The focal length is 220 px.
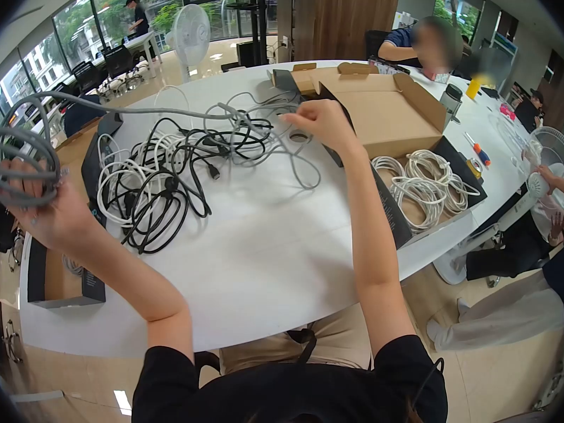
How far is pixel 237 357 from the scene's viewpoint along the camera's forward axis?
1.526ft

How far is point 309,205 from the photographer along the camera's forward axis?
0.458m

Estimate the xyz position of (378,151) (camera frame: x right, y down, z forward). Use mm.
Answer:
(232, -144, 470)

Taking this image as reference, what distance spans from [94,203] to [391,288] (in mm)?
651

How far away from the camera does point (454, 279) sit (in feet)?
3.283

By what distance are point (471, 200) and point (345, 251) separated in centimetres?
41.7

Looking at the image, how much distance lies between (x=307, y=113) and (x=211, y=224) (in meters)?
0.285

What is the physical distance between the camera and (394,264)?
1.000 ft

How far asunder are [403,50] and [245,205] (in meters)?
1.386

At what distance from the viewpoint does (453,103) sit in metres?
0.463

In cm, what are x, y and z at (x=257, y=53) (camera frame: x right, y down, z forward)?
(-26.8, -173.2, 189.7)

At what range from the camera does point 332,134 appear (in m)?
0.299

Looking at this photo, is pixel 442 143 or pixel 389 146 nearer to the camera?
pixel 389 146

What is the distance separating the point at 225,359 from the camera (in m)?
0.471

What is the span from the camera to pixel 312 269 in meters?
0.385

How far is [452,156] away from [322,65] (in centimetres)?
68.8

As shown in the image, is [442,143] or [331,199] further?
[442,143]

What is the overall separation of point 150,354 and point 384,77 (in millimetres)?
938

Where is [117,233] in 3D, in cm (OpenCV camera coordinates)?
(-39.5, 5.2, 40.6)

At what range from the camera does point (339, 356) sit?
448mm
